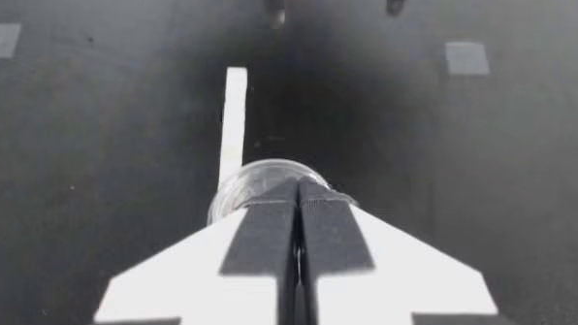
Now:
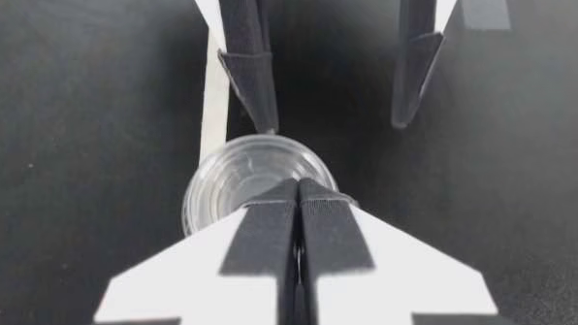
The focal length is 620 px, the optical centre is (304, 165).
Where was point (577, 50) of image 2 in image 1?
[547, 92]
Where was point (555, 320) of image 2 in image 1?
[529, 323]
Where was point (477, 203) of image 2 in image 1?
[461, 222]
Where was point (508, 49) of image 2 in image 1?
[487, 91]
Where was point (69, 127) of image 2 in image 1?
[105, 155]
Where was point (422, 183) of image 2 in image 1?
[412, 205]
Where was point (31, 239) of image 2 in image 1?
[72, 250]
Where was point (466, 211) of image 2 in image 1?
[451, 228]
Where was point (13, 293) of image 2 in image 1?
[56, 297]
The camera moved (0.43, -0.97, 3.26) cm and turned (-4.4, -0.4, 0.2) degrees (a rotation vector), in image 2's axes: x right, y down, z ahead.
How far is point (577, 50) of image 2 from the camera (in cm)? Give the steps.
Same point in image 1: (547, 92)
Lens distortion: small
Without the rotation = (547, 92) rotated by (4.4, 0.4, -0.2) degrees = (555, 42)
Parallax in x = 555 - 577 = -22 px
Pixels from centre = 555 - 304 = 251 px
Depth = (focal length * move right - pixels from centre * move ahead) / parallax = (620 * 0.43 - 251 * 3.26) / (-22) = (266.6 - 818.26) / (-22) = -551.66 / (-22) = 25.1 cm
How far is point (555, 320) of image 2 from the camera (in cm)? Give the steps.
Same point in image 1: (529, 323)
Lens distortion: small
Without the rotation = (529, 323) rotated by (4.4, 0.4, -0.2) degrees = (531, 273)
Parallax in y = 273 - 320 = -47 px
Pixels from centre = 273 - 165 = 108 px
Depth = (focal length * move down - pixels from centre * move ahead) / parallax = (620 * (-0.97) - 108 * 3.26) / (-47) = (-601.4 - 352.08) / (-47) = -953.48 / (-47) = 20.3 cm
